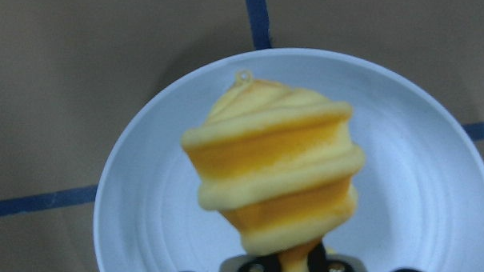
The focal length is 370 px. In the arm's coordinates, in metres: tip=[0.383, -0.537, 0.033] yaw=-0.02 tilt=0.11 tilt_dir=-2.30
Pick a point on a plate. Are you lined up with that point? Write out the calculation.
Plate: at (426, 217)
Going straight down, the gripper lands at: (285, 204)
Error right in the image ≈ 0.073 m
Error up in the image ≈ -0.006 m
Image right, in the arm's axes = (cos(yaw), sin(yaw)) = (cos(-0.02), sin(-0.02)) = (1.000, -0.020)
Image up, in the arm's axes = (-sin(yaw), cos(yaw)) = (0.020, 1.000)
Move = error right * image right + error up * image up = 0.073 * (1.000, -0.020) + (-0.006) * (0.020, 1.000) = (0.073, -0.007) m
Target = tip + move = (0.383, -0.537) + (0.073, -0.007) = (0.456, -0.544) m
Distance to move = sqrt(0.073^2 + (-0.007)^2) = 0.073 m
Lined up (within 0.02 m)? 0.073 >= 0.02, so no
